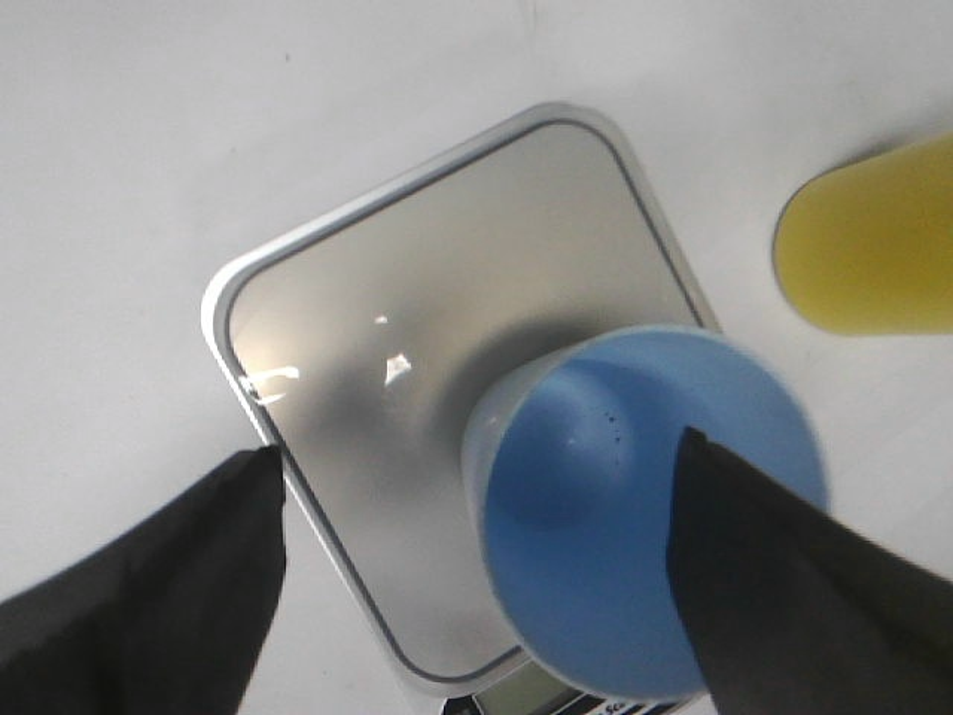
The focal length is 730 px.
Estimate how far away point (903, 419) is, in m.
0.28
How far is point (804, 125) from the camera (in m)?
0.28
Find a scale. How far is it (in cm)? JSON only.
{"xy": [359, 334], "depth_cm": 21.3}
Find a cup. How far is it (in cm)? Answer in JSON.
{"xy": [571, 440], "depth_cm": 22.6}
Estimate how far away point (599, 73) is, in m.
0.27
